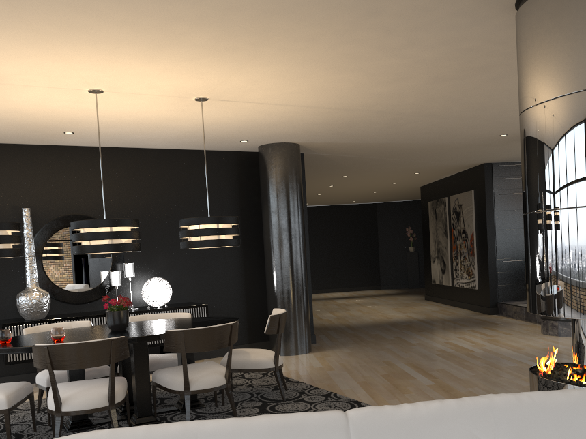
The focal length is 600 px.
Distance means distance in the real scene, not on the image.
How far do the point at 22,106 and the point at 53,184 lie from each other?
1840 mm

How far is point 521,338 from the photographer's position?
7938 millimetres

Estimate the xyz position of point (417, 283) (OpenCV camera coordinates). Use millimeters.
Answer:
(3829, 1964, 18394)

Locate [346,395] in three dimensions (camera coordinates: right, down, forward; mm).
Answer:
(491, 1604, 5352)

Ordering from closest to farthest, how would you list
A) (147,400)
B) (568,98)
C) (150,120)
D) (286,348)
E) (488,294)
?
(568,98)
(147,400)
(150,120)
(286,348)
(488,294)

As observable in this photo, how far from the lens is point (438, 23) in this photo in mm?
3962

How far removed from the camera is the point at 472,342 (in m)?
7.84

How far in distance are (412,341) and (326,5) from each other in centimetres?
570

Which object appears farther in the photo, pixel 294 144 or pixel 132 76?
pixel 294 144

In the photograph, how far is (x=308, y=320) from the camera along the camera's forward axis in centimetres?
783

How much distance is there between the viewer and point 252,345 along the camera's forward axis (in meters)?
8.10

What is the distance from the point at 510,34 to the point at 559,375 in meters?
2.32

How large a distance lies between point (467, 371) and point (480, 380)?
0.43 m

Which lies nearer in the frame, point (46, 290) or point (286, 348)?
point (46, 290)

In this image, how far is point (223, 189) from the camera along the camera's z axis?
8110 millimetres

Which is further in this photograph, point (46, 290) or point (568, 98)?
point (46, 290)

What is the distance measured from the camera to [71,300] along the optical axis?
707cm

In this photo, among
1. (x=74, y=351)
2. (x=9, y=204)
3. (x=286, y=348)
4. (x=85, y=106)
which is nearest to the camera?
(x=74, y=351)

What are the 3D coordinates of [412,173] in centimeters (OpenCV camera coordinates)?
(233, -89, 1184)

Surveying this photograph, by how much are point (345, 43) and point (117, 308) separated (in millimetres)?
2733

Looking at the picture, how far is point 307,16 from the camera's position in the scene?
12.3 ft

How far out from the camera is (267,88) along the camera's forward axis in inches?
207

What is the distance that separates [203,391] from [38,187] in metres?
3.74
